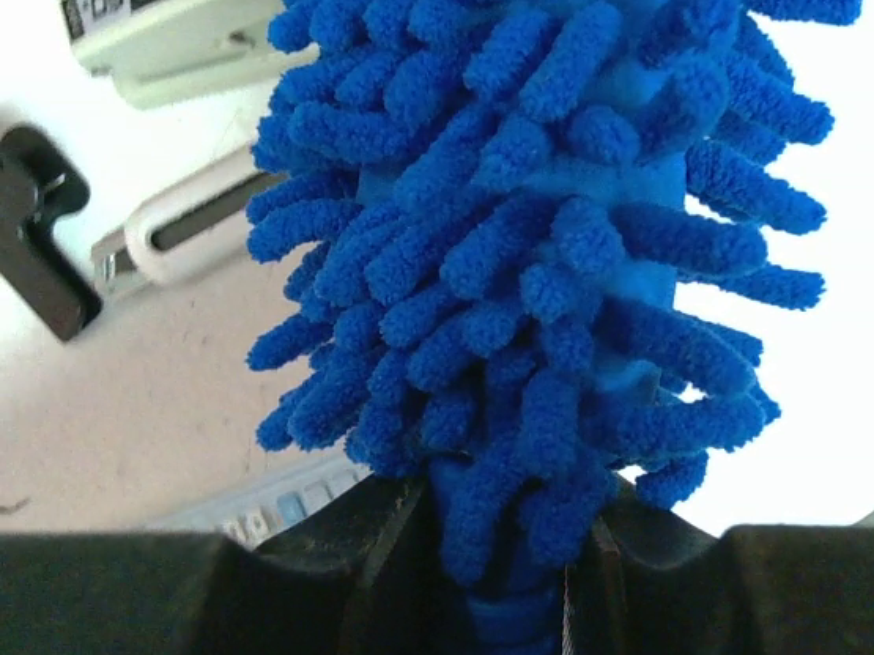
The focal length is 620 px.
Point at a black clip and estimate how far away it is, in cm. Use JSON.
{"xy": [43, 189], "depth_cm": 20.5}
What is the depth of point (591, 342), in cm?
8.7
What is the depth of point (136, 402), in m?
0.224
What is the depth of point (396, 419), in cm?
9.6
